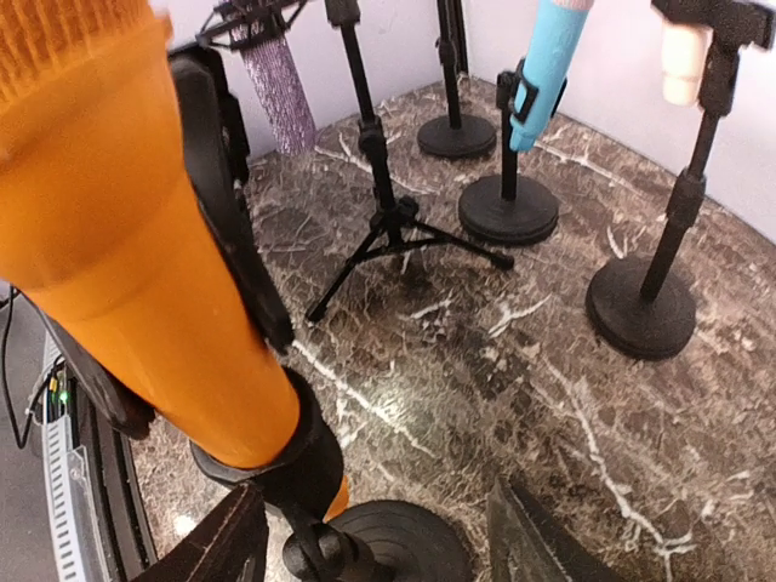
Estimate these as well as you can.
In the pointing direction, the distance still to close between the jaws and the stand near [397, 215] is 31.1 centimeters.
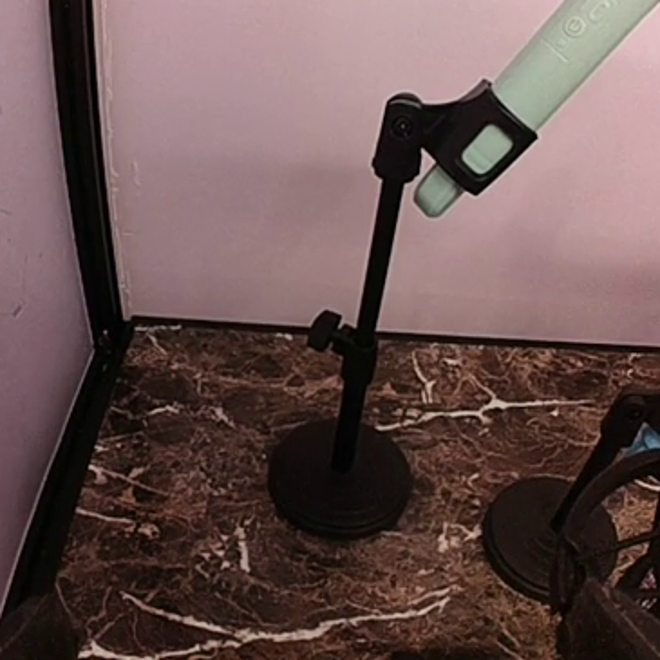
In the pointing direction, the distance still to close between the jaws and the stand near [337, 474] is 30.9 centimeters.
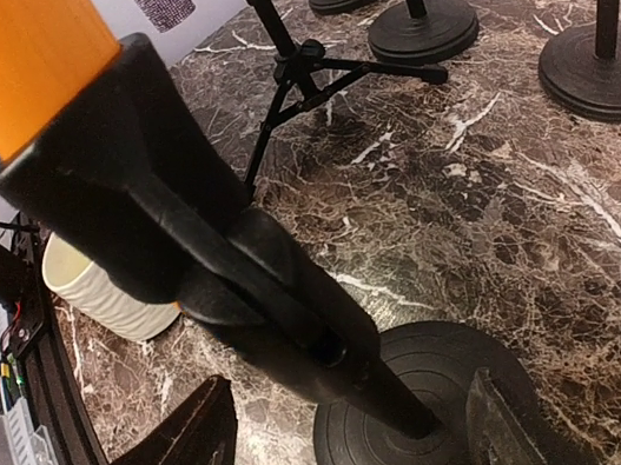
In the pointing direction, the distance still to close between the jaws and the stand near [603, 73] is 19.9 centimeters.
